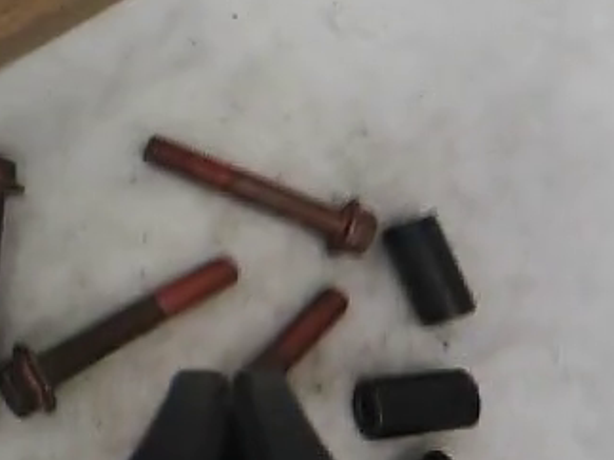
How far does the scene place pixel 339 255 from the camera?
28.3cm

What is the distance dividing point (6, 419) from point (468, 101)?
0.569 feet

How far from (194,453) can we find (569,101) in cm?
26.1

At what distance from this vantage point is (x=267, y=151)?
0.916ft

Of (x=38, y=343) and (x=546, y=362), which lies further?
(x=546, y=362)

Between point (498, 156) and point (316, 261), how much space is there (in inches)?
2.93

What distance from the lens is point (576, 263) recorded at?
317 mm

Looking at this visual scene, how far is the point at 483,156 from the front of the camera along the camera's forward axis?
30.9 cm

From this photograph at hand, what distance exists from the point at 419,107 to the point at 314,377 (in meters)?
0.09

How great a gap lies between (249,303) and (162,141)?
0.174 ft

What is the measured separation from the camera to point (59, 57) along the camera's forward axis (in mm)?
258

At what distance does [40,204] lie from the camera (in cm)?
25.0

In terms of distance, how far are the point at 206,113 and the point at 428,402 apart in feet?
0.34

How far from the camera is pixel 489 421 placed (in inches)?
11.61

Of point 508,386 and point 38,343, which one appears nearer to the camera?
point 38,343

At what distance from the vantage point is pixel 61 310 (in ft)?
0.81

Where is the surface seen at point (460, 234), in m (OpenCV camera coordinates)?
(0.048, 0.001, 0.301)

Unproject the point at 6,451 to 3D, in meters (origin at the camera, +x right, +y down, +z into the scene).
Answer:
(-0.076, 0.056, 0.237)

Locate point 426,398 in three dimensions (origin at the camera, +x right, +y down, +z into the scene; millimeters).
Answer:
(33, 47, 269)

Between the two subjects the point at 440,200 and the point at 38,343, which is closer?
the point at 38,343

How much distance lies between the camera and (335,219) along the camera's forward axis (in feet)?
0.89
